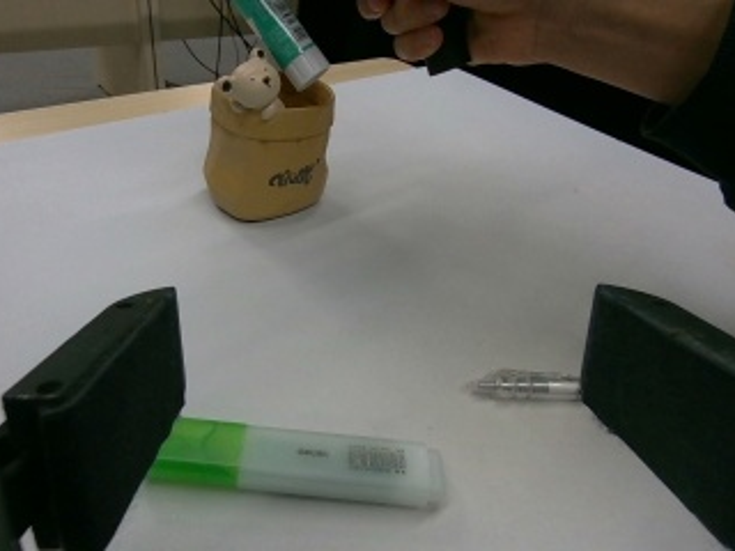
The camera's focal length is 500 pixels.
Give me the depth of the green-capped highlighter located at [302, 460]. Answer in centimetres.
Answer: 19.3 centimetres.
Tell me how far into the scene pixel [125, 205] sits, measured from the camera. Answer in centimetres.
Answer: 32.1 centimetres.
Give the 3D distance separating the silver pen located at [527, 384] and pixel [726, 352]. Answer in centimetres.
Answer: 19.0 centimetres.
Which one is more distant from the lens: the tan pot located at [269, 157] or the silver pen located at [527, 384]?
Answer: The tan pot.
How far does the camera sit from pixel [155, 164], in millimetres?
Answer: 367 millimetres.
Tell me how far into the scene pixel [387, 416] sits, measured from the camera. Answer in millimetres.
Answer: 233 millimetres.
